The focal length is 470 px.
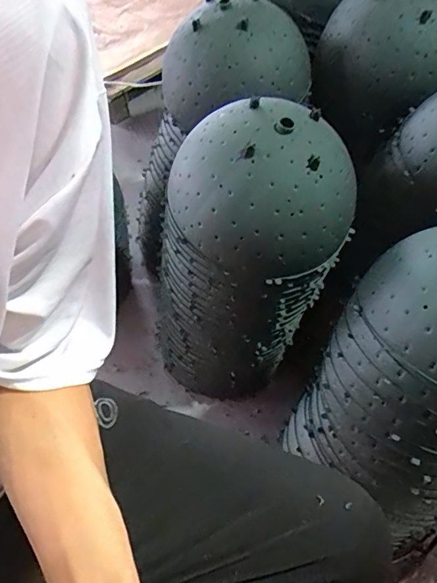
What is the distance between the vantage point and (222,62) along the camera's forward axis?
2.891ft

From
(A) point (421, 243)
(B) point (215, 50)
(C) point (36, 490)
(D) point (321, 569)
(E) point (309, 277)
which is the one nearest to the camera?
(C) point (36, 490)

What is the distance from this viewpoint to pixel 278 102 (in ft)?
2.35

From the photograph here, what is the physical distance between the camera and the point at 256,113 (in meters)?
0.68

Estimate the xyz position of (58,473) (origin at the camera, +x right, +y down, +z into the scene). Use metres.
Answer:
(-0.114, 0.130, 0.332)

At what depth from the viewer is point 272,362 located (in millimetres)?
1066

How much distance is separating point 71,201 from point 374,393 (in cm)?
48.4

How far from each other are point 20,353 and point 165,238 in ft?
1.58

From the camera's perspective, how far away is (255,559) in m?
0.42

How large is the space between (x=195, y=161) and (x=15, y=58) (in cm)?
47.8

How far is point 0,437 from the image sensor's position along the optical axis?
0.35 m

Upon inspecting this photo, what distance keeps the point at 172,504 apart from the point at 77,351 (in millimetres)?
173

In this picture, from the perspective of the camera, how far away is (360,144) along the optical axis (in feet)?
3.18

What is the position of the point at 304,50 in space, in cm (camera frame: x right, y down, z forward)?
(17.5, -49.3, 95.0)

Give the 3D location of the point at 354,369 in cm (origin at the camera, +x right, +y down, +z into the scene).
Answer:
(19.0, 10.9, 65.0)

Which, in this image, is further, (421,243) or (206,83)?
(206,83)

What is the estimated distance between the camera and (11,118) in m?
0.23

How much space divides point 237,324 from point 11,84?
0.64 meters

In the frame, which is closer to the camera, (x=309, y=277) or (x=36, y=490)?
(x=36, y=490)

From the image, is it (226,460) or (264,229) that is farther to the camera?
(264,229)

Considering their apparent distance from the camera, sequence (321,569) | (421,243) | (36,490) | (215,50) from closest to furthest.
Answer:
(36,490) < (321,569) < (421,243) < (215,50)

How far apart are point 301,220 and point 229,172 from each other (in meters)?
0.12

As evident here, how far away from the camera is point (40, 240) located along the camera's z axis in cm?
28.6
